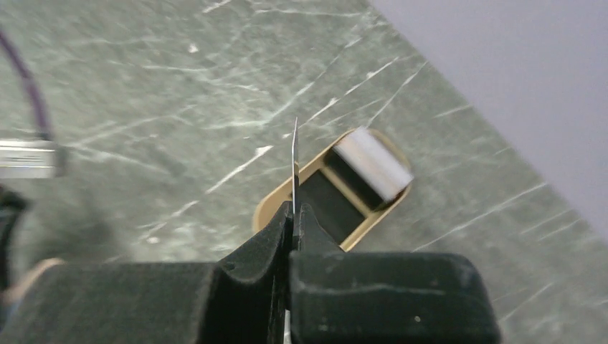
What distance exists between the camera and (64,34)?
1.354 feet

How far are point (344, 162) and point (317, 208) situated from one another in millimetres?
71

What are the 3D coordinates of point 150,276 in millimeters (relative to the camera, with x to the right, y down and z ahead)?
(-17, 11, 32)

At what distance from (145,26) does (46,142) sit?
0.264 metres

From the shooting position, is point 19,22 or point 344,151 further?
point 19,22

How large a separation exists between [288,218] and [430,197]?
0.334 meters

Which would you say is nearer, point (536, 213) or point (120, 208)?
point (120, 208)

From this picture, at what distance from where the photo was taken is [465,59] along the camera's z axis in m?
0.425

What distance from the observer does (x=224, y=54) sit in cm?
43.3

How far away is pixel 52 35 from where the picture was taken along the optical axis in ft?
1.345

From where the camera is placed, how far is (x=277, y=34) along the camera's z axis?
453 mm

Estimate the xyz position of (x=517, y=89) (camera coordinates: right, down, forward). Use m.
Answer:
(0.265, -0.103, 0.394)

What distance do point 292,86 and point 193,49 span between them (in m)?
0.147

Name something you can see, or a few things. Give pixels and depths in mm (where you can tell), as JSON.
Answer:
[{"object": "pale grey card", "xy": [373, 165], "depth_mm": 345}, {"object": "thin card", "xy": [294, 162]}, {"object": "black card", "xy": [323, 201], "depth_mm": 384}]

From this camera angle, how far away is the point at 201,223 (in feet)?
1.192

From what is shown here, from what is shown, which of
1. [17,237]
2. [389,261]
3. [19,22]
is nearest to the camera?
[389,261]

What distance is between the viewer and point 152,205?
36.2cm

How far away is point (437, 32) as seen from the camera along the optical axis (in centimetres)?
43.5
